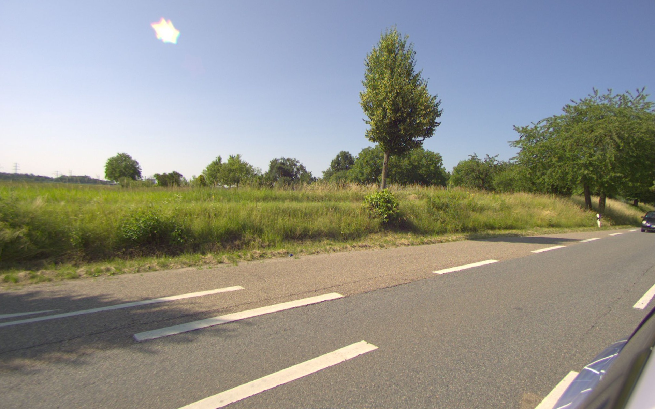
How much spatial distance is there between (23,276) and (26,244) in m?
1.81

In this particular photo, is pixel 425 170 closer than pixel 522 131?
No

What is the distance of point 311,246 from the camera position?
11.5 metres

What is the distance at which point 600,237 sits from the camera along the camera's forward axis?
55.1 feet

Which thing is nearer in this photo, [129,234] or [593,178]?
[129,234]

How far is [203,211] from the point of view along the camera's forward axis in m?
11.1

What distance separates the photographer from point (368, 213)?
48.7 feet

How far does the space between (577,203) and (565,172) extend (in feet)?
12.9

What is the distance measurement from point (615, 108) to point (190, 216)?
1374 inches

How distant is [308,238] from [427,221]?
719cm

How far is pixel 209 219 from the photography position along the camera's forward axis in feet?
36.2

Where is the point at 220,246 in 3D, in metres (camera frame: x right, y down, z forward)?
(-3.08, 1.34, 10.14)

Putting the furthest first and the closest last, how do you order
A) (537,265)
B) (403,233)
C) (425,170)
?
(425,170) → (403,233) → (537,265)

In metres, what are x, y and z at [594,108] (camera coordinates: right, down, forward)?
(24.11, -7.84, 30.10)

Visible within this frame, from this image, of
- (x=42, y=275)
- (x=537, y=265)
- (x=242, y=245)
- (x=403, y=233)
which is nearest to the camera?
(x=42, y=275)

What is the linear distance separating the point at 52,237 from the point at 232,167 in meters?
40.0

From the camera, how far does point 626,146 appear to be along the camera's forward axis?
26783 mm

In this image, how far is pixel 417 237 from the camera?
14.4 m

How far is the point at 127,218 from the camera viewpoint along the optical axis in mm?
9412

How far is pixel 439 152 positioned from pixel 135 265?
255ft

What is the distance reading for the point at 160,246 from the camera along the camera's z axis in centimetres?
942

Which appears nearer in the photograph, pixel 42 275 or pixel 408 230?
pixel 42 275

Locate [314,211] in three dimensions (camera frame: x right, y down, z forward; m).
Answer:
(-0.34, 0.41, 13.83)
